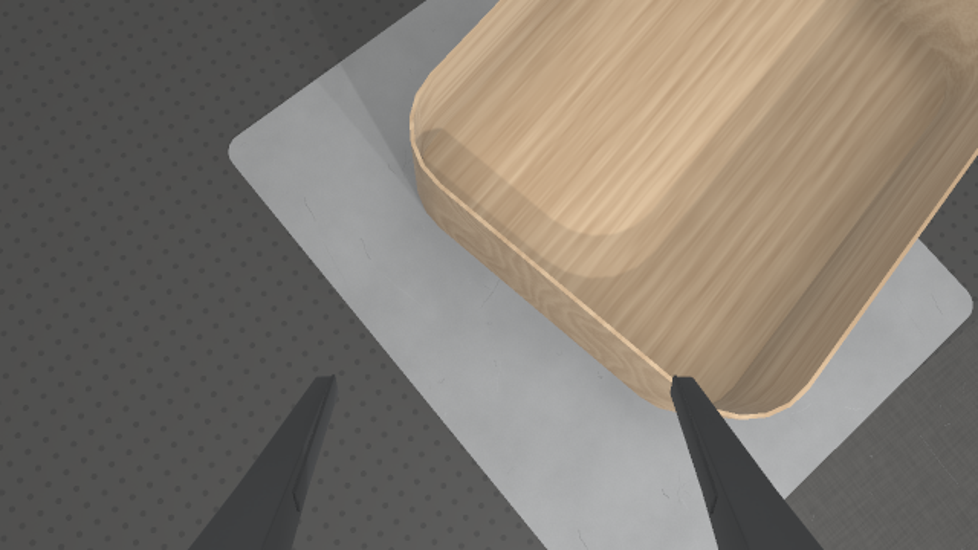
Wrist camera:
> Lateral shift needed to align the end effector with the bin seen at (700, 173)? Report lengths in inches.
right 4.9
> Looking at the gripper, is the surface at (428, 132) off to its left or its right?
left
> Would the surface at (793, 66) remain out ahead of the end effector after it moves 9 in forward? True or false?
true
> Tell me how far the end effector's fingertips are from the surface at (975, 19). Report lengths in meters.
0.423
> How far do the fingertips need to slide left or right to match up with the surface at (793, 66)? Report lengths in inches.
right 7.5
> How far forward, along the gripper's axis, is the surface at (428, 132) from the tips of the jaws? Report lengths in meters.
0.247
